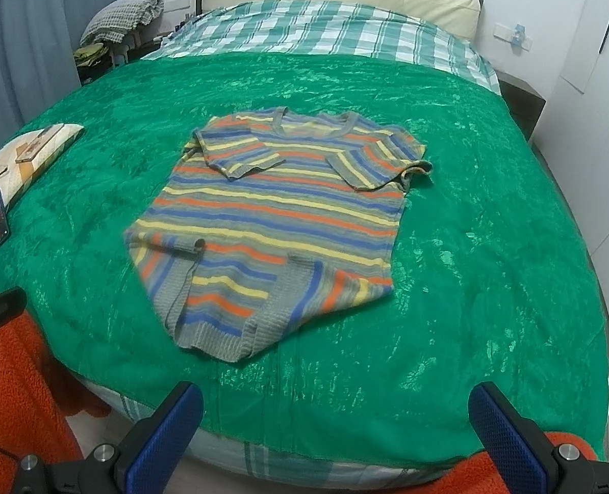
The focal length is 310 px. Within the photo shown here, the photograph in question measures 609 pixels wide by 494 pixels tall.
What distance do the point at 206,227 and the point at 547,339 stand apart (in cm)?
48.4

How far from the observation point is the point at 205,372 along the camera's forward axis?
0.30 meters

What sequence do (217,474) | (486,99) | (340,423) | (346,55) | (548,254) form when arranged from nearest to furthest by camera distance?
(340,423)
(548,254)
(217,474)
(486,99)
(346,55)

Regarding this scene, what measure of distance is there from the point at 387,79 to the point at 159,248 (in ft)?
2.77

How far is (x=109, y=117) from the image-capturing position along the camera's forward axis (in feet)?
2.35

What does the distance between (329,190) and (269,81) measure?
550 mm

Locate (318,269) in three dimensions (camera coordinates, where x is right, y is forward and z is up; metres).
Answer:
(0.016, 0.363, -0.026)

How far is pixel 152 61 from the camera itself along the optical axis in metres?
1.18

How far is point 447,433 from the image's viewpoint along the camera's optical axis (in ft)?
0.87

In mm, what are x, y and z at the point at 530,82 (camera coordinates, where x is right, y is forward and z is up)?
(1389, 1436, 1144)

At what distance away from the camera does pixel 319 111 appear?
65.8cm

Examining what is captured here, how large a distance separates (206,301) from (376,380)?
201 millimetres

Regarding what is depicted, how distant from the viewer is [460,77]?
103.3cm

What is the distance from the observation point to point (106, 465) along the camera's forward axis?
0.190 ft

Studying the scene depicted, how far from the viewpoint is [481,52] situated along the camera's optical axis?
145.0 cm

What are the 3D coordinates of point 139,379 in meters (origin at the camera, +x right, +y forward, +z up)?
(-0.196, 0.305, -0.145)

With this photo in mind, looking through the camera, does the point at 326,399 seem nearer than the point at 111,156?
Yes

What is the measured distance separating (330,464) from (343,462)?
0.051 ft

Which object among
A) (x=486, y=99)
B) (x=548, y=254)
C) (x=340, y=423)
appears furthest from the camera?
(x=486, y=99)

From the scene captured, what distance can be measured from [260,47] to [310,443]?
57.06 inches

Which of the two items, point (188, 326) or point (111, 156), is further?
point (111, 156)

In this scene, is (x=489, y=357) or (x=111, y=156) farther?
(x=111, y=156)

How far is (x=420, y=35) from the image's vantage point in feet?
4.04
